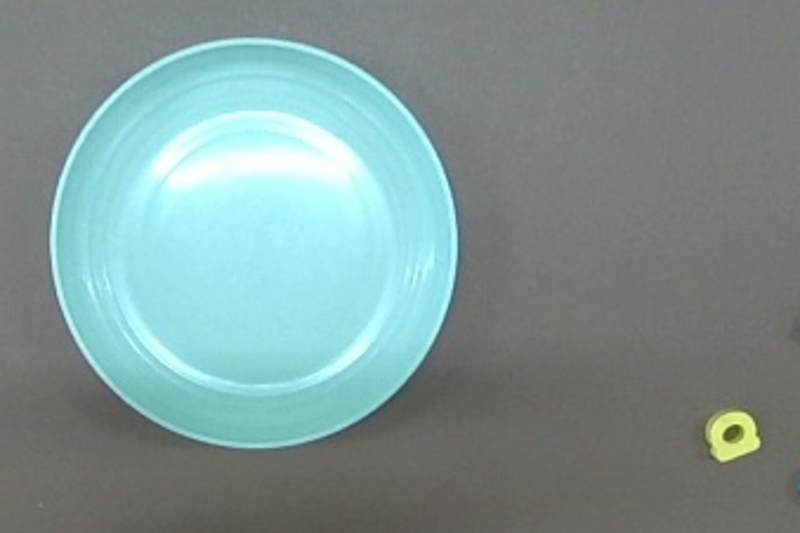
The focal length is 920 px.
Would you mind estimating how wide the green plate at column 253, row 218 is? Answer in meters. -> roughly 0.198m
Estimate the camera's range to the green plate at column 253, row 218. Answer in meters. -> 0.463m or so.
